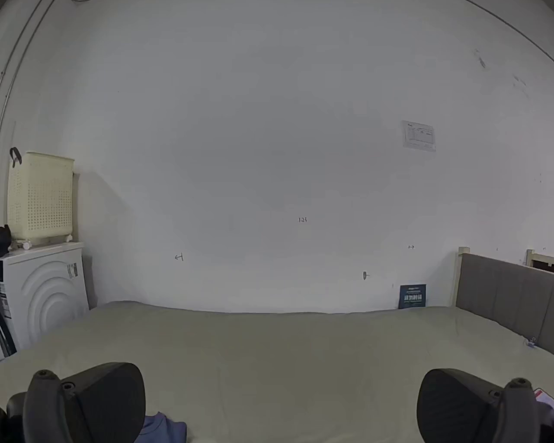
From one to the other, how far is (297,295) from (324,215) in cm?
42.8

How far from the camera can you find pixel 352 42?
1.193 metres

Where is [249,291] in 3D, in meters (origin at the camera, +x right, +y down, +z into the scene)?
(-0.139, 0.350, 1.199)

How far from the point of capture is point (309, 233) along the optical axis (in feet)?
3.945

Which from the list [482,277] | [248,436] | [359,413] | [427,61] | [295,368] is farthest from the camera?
[427,61]

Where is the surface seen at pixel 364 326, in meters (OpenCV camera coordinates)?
(0.379, 0.447, 0.947)

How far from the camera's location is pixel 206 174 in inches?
47.36

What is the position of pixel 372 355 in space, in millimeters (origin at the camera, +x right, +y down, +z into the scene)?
(323, 445, 697)

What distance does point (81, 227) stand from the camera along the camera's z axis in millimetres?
1208

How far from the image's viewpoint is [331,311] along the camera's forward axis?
3.903 feet

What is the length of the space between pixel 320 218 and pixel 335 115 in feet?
1.821

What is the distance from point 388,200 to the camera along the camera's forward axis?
1203mm

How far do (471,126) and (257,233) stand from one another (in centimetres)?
151.6

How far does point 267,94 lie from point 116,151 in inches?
35.50

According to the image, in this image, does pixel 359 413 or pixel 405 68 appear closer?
pixel 359 413

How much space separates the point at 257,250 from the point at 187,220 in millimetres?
394

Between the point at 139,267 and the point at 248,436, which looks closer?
the point at 248,436

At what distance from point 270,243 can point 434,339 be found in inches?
34.01

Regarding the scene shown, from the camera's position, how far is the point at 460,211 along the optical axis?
1.200 metres

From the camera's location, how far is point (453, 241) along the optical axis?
3.937ft

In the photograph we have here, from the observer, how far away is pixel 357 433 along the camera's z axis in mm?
367

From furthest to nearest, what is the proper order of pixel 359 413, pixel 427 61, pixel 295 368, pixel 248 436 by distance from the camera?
pixel 427 61 → pixel 295 368 → pixel 359 413 → pixel 248 436

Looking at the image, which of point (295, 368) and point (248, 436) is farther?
point (295, 368)
